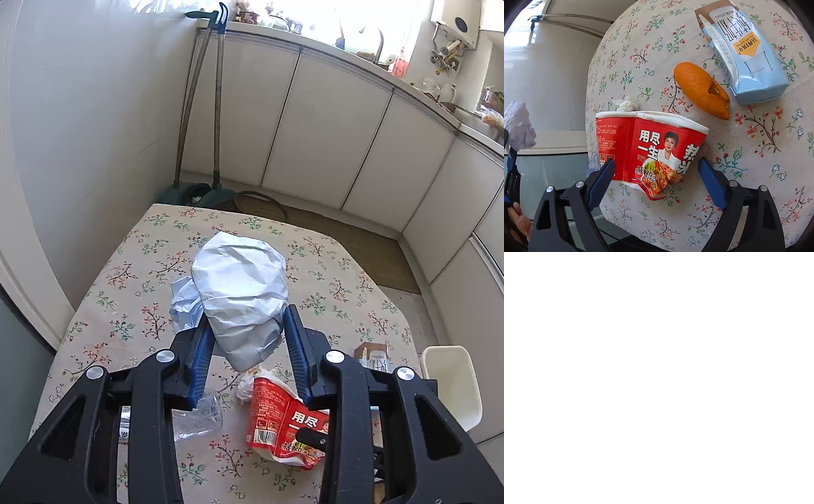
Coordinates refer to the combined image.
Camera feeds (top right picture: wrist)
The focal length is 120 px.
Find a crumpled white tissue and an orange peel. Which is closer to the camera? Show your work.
Crumpled white tissue: pixel (628, 105), depth ≈ 17.6 cm
Orange peel: pixel (699, 89), depth ≈ 9.2 cm
Compare the depths: 9.2 < 17.6
Closer to the camera: orange peel
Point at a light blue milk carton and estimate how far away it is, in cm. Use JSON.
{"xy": [746, 52], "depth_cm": 6.3}
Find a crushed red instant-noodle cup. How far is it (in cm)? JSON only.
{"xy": [657, 147], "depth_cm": 12.1}
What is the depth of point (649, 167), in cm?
12.9
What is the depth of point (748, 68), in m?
0.07
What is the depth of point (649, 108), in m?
0.17
